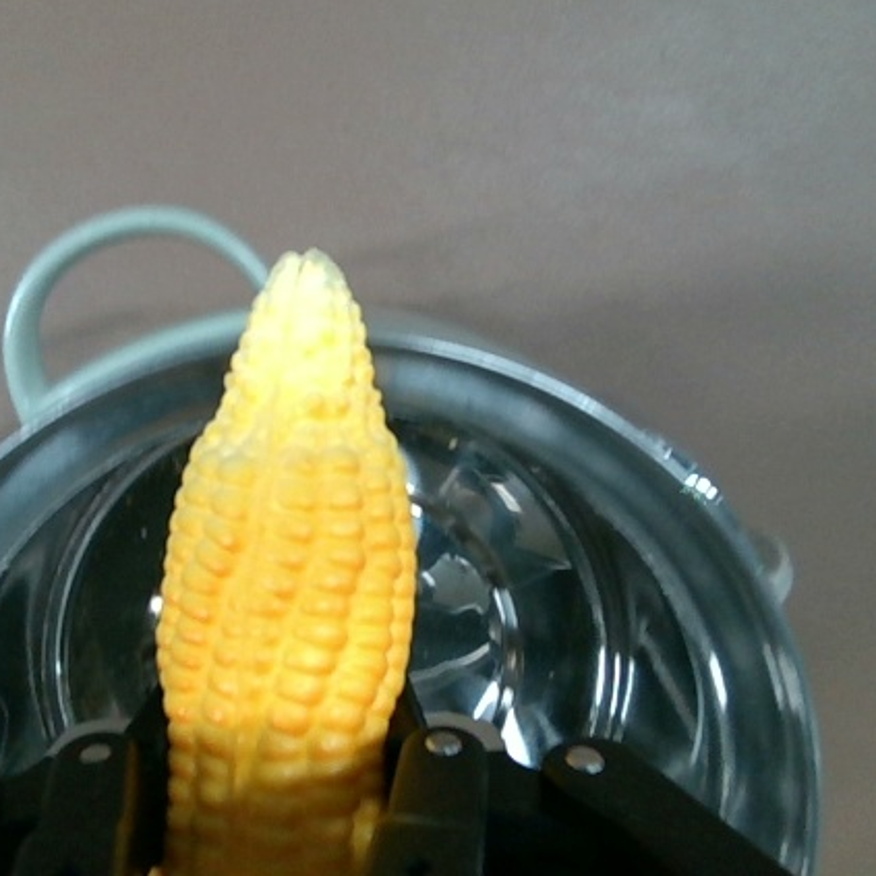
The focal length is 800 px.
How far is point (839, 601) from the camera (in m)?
0.319
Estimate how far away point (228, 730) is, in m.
0.113
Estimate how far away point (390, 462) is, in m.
0.124
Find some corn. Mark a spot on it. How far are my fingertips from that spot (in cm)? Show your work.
Where the fingertips would meet: pixel (291, 674), depth ≈ 16.4 cm
Corn: pixel (286, 616), depth ≈ 11.4 cm
Forward = object depth - fingertip depth = 11.4 - 16.4 = -5.0 cm
Right of the fingertips ≈ 0.3 cm
Down from the fingertips ≈ -2.6 cm
Distance = √(forward² + right² + down²) = √((-5.0)² + 0.3² + (-2.6)²) = 5.6 cm
